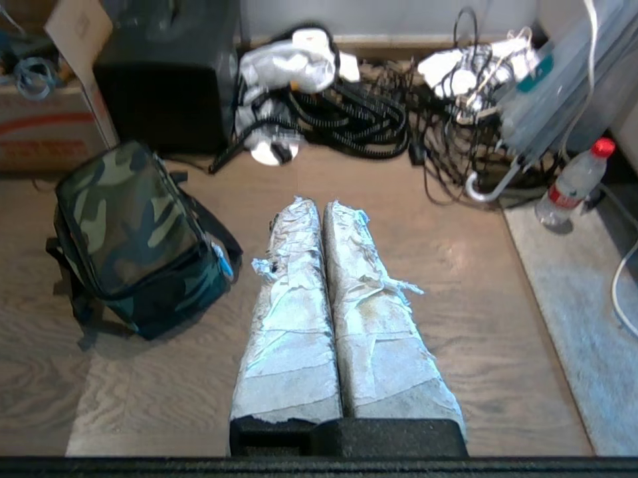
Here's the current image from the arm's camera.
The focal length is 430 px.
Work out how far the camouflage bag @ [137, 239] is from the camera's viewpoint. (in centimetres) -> 68
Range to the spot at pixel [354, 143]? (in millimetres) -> 1053
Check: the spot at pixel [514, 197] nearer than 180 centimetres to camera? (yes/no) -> yes
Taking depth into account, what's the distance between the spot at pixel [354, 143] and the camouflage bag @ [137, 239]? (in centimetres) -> 58
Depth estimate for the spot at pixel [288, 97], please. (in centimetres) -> 107
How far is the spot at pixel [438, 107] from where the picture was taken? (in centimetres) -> 111
